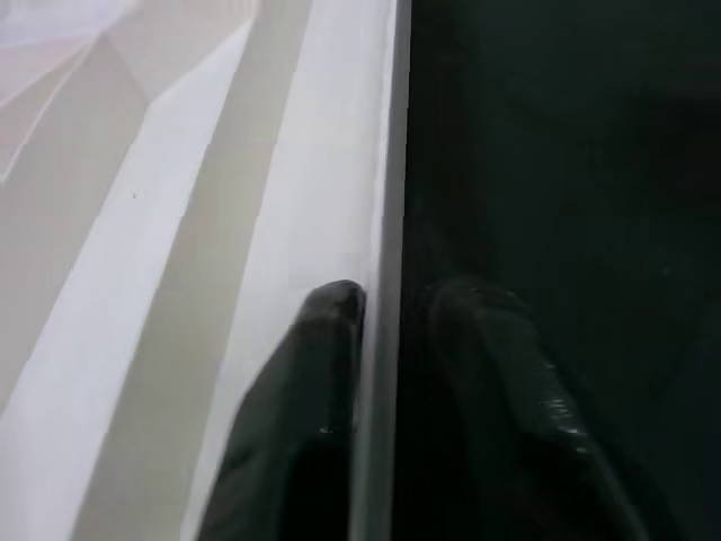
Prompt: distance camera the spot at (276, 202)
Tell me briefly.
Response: The depth is 0.162 m.

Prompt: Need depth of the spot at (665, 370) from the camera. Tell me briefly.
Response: Somewhere near 0.105 m.

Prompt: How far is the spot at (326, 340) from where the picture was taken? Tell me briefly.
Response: 0.072 m or so.

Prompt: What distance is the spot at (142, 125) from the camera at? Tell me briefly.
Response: Looks like 0.218 m.

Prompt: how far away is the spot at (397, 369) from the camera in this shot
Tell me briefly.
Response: Depth: 0.092 m.

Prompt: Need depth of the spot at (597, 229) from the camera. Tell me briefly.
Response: Approximately 0.131 m.

